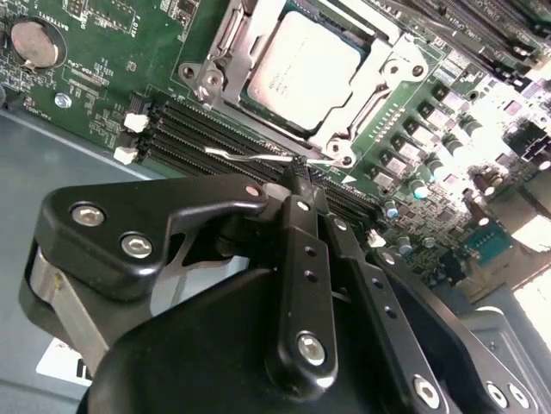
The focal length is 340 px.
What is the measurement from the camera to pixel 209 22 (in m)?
0.15

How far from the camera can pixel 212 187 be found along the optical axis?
0.10 metres

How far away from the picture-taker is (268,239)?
0.11m

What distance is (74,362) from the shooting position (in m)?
0.11

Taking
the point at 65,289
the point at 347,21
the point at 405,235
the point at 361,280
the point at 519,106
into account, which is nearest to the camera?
the point at 65,289

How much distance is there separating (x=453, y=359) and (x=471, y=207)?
14.5 centimetres

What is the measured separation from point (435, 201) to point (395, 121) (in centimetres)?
6.1

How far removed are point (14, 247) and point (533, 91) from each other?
222mm

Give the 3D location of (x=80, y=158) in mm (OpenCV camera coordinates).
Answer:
(-103, -25, 180)

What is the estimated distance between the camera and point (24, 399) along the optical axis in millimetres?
99

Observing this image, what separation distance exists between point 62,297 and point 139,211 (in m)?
0.02

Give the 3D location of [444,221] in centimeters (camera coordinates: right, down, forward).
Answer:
(10.6, 1.0, 21.2)

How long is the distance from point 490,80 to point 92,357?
0.19m

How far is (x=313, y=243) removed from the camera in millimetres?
97

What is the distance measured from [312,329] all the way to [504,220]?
0.17 m

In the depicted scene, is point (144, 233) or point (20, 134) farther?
point (20, 134)

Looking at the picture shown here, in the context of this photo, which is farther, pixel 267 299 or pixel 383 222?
pixel 383 222

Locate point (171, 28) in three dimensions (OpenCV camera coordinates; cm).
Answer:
(-4.6, -8.0, 15.4)

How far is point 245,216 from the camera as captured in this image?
0.353 feet

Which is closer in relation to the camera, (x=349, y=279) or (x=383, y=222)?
(x=349, y=279)

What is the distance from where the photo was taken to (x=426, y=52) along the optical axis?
0.508 feet

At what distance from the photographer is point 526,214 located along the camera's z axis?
177mm

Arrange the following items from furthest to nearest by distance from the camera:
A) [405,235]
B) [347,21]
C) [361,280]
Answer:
[405,235], [347,21], [361,280]
